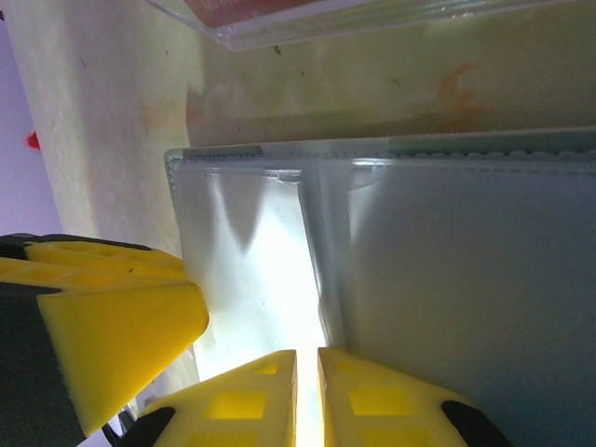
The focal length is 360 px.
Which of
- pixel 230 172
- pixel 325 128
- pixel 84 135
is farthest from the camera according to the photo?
pixel 84 135

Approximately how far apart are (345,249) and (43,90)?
0.391m

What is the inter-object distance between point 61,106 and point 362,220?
325 mm

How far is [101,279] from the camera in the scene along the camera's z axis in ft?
0.320

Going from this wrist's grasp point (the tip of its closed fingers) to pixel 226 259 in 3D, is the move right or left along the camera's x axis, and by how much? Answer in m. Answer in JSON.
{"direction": "left", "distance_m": 0.026}

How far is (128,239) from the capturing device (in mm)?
244

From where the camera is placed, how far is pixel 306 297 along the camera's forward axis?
0.312ft

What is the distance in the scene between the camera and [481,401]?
0.215 ft

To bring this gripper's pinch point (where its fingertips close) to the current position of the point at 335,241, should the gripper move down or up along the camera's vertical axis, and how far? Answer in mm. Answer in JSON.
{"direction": "up", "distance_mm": 32}

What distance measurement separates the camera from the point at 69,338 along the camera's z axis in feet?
0.260

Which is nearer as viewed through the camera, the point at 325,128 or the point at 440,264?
the point at 440,264

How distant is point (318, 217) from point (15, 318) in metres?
0.070

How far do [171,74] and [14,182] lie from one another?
0.507m

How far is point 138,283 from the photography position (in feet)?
0.316

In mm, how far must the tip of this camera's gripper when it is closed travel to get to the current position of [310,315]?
13

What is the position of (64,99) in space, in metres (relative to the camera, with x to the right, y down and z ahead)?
(-0.188, -0.099, 0.285)

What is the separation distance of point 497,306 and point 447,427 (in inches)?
0.82

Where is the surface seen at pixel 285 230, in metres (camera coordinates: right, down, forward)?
(-0.004, 0.002, 0.094)

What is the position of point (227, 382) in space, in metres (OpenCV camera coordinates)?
(-0.015, 0.032, 0.073)

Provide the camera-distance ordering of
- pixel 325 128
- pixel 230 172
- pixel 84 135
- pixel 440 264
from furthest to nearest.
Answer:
1. pixel 84 135
2. pixel 230 172
3. pixel 325 128
4. pixel 440 264

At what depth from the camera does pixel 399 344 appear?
0.077 m

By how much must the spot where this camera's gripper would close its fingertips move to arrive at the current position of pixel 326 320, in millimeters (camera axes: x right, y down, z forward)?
(5, -12, 0)

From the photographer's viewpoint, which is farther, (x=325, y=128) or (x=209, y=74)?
(x=209, y=74)

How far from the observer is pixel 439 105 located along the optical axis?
0.209ft

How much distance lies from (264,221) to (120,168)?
6.15 inches

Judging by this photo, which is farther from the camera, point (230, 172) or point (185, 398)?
point (230, 172)

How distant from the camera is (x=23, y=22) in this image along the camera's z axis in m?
0.333
